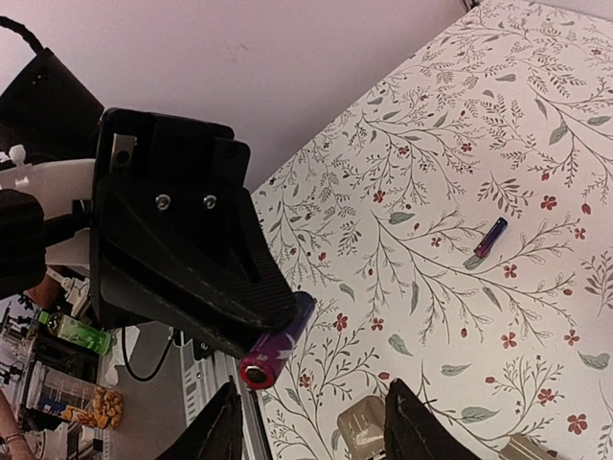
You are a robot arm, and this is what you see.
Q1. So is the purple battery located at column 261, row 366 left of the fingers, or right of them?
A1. I'd say left.

